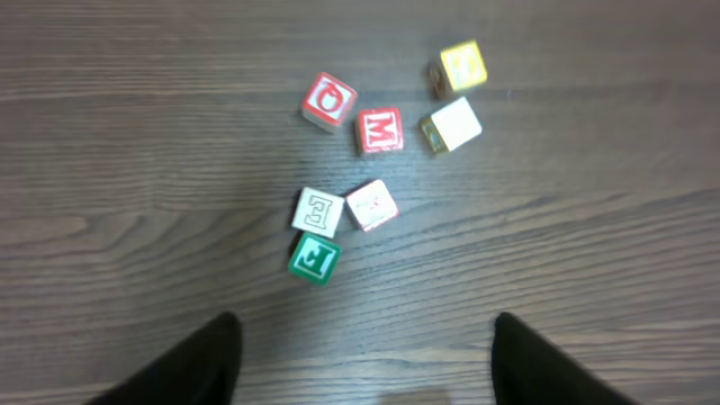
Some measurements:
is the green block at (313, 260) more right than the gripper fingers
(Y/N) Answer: N
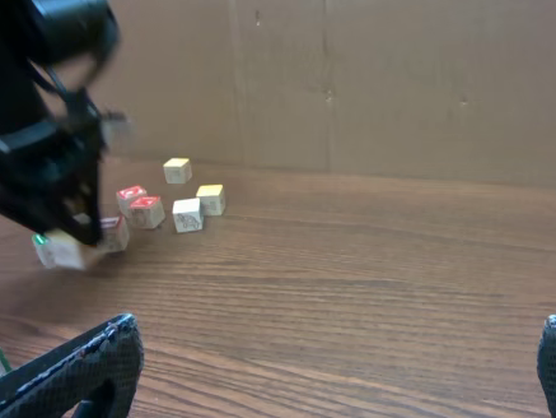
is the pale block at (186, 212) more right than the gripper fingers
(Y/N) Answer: N
